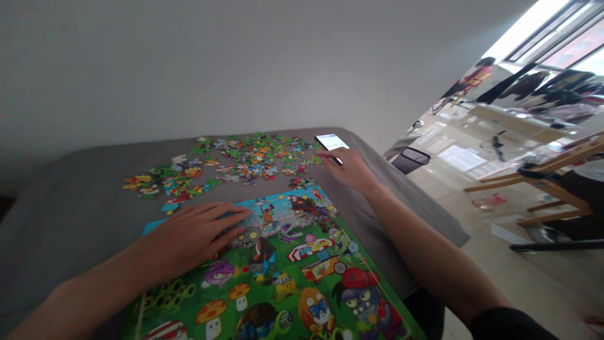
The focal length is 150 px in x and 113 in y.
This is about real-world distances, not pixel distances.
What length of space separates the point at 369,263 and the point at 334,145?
0.352 meters

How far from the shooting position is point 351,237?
26.3 cm

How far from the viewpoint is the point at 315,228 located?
264 mm

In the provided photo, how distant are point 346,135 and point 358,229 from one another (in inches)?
14.81

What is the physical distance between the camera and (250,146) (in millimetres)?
387

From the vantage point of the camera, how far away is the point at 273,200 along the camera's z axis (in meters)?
0.291

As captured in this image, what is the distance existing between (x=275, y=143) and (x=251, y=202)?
8.82 inches

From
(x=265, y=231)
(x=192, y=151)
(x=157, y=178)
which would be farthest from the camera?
(x=192, y=151)

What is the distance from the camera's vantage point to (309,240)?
245mm

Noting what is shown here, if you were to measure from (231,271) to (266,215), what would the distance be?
103 millimetres

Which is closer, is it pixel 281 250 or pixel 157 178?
pixel 281 250

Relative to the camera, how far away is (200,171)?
30.4cm

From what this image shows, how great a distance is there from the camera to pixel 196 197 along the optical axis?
269 millimetres

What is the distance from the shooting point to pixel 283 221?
26.4 centimetres

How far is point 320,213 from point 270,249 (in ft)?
0.369

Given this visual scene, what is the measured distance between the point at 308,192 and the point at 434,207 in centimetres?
28.5

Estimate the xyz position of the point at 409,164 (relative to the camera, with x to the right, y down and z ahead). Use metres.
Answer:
(0.813, -0.071, 1.196)

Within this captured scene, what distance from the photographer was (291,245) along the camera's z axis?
0.776 ft

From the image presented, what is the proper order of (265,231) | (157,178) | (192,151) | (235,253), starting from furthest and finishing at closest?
(192,151)
(157,178)
(265,231)
(235,253)

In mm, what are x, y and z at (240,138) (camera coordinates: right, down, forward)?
(-174, -114, 398)

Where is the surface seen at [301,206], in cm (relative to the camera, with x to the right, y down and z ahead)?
(-0.9, 9.2, 29.2)

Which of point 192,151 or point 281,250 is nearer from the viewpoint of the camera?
point 281,250
